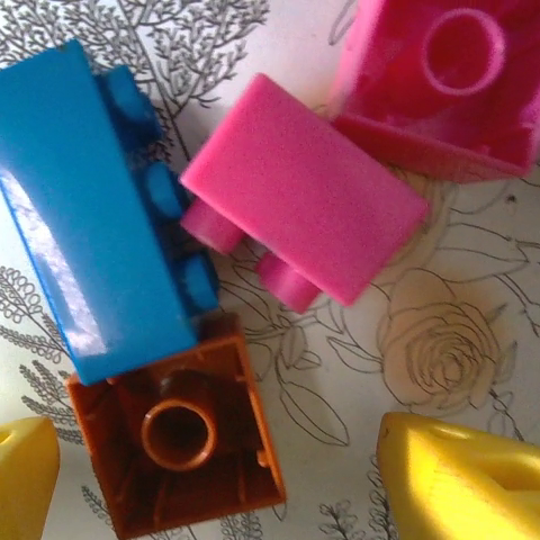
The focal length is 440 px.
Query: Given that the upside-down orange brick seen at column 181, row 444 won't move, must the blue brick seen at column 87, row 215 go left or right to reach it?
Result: right
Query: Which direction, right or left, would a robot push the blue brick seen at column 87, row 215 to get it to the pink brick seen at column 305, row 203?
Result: right
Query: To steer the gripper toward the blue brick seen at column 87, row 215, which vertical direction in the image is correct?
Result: up
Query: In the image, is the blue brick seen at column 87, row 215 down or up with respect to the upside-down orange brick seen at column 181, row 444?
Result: up
